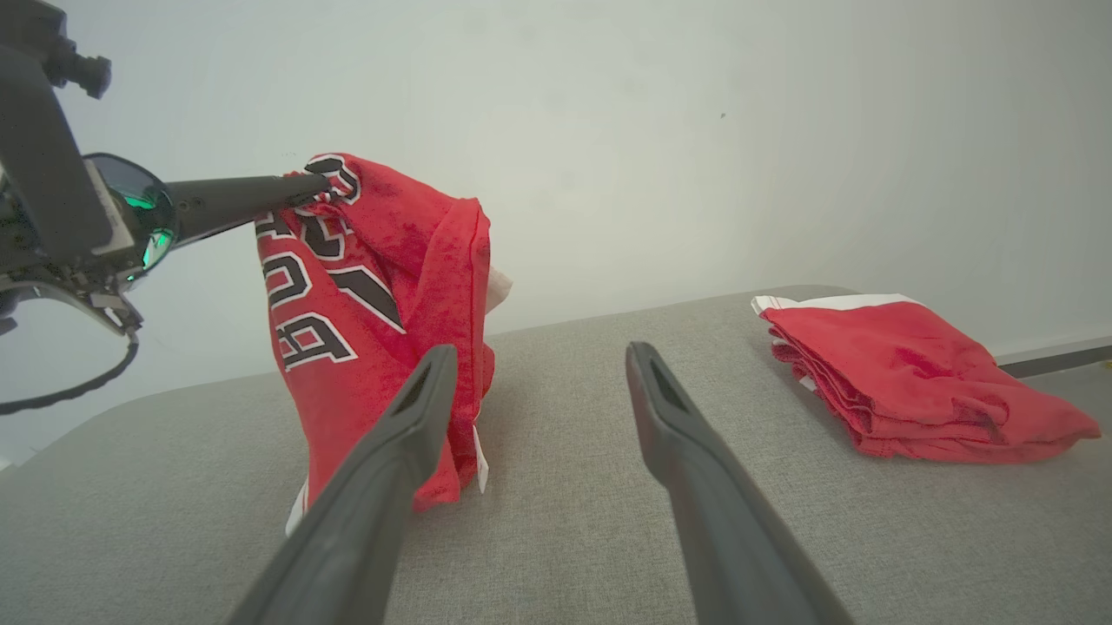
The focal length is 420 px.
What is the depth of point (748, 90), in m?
0.567
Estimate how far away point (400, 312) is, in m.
0.249
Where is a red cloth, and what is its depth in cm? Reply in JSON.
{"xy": [376, 257], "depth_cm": 25.4}
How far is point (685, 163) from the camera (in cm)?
60.8
